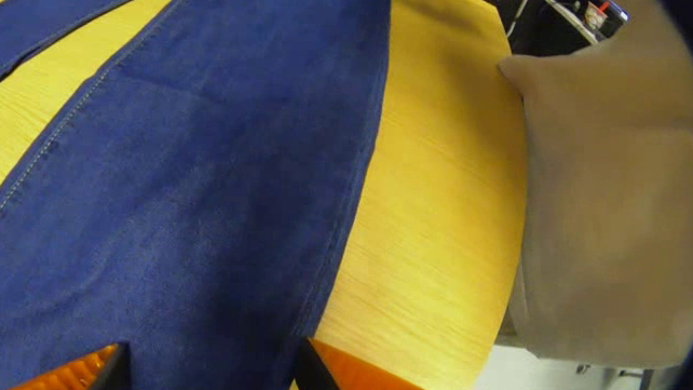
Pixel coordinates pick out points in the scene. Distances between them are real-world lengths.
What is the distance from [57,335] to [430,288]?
7.86 inches

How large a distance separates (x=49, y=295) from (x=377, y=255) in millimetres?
174

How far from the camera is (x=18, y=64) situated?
16.9 cm

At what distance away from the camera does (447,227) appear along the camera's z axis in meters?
0.218

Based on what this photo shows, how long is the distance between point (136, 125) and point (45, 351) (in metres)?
0.154

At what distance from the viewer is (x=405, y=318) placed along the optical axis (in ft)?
0.592

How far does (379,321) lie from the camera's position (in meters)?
0.175

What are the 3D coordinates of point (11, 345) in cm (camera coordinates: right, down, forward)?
(-14.7, 8.3, 8.8)

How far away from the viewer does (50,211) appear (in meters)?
0.131

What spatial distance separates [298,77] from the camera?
234 millimetres

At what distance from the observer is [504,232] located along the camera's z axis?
0.773 feet

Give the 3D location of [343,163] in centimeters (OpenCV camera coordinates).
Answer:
(-0.1, -2.1, 20.7)

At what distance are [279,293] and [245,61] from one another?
0.183 m

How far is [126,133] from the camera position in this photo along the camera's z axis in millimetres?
169

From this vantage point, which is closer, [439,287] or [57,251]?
[57,251]

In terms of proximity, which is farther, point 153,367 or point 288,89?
point 288,89
